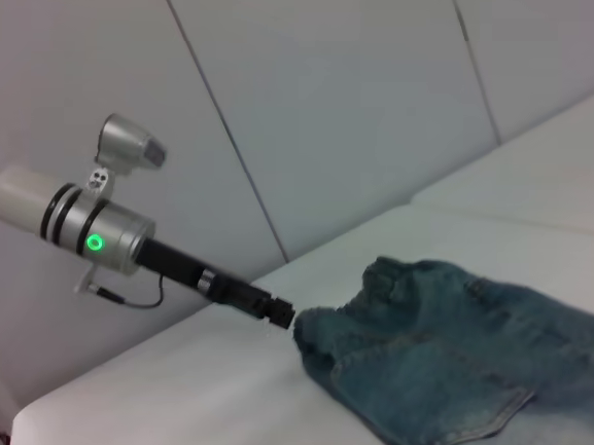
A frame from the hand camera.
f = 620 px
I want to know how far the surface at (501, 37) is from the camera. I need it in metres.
0.947 metres
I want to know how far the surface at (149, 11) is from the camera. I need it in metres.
0.771 metres
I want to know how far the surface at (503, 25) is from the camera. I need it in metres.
0.942 metres
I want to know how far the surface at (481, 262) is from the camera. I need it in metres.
0.659 metres
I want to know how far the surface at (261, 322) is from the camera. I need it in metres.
0.743 metres
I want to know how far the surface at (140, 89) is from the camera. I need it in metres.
0.783 metres
